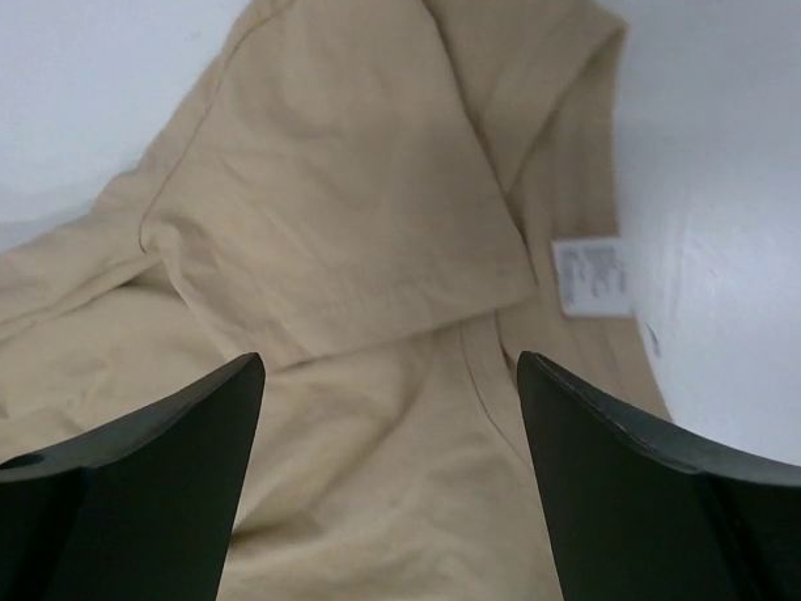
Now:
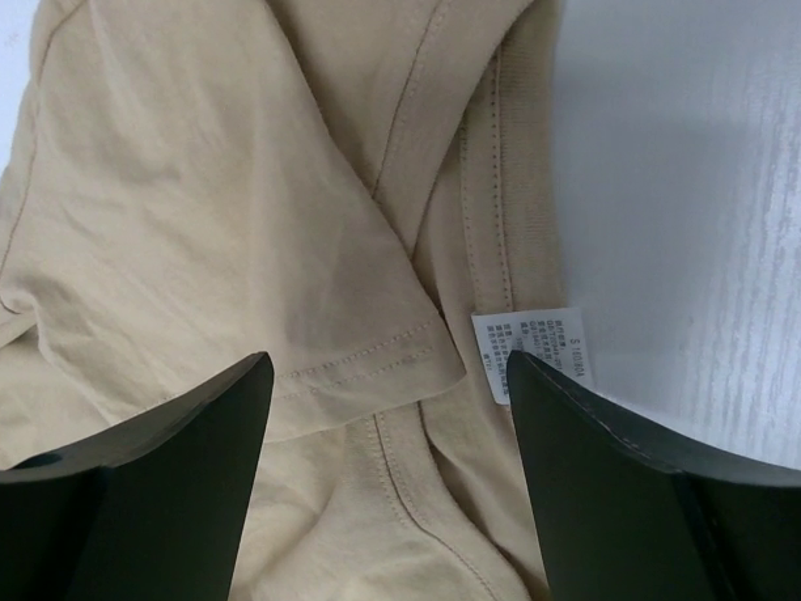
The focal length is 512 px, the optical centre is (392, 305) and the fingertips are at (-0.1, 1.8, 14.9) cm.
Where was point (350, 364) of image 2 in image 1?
[455, 275]
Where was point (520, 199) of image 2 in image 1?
[592, 161]
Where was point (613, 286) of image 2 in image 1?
[651, 224]
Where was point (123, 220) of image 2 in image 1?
[279, 167]
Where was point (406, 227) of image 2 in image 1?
[505, 178]
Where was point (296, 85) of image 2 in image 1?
[447, 76]
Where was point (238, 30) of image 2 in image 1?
[409, 38]
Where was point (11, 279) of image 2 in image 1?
[157, 217]
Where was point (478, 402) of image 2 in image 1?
[546, 310]
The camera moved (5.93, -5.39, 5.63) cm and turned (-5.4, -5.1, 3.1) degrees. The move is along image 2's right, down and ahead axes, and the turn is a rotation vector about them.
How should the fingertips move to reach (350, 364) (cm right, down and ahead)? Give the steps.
In image 1: (455, 275)
Lens distortion: small
With the camera's turn undone = (455, 275) rotated by (5.4, 5.1, -3.1) degrees = (500, 221)
Disparity in x = 500 - 350 = 150 px
Pixels from centre = 500 - 392 = 108 px
Depth = (focal length * move right - pixels from centre * move ahead) / disparity = (512 * 5.93 - 108 * 5.63) / 150 = (3036.16 - 608.04) / 150 = 2428.12 / 150 = 16.2 cm
Right of the camera = (x - centre x) * depth / focal length = (350 - 392) * 16.2 / 512 = -1.3 cm
Down from the camera = (y - centre y) * depth / focal length = (364 - 305) * 16.2 / 512 = 1.9 cm
Offset = (right, down, depth) - fingertips = (-1.3, 1.9, 16.2) - (-0.1, 1.8, 14.9) = (-1.2, 0.1, 1.3) cm
Between the fingers? maybe
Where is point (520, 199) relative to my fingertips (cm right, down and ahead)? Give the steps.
In image 1: (592, 161)
Lens distortion: small
With the camera's turn undone = (592, 161) rotated by (5.4, 5.1, -3.1) degrees = (644, 87)
Disparity in x = 644 - 520 = 124 px
Pixels from centre = 644 - 392 = 252 px
Depth = (focal length * move right - pixels from centre * move ahead) / disparity = (512 * 5.93 - 252 * 5.63) / 124 = (3036.16 - 1418.76) / 124 = 1617.4 / 124 = 13.0 cm
Right of the camera = (x - centre x) * depth / focal length = (520 - 392) * 13.0 / 512 = 3.2 cm
Down from the camera = (y - centre y) * depth / focal length = (199 - 305) * 13.0 / 512 = -2.7 cm
Offset = (right, down, depth) - fingertips = (3.2, -2.7, 13.0) - (-0.1, 1.8, 14.9) = (3.3, -4.5, -1.9) cm
Between the fingers? no
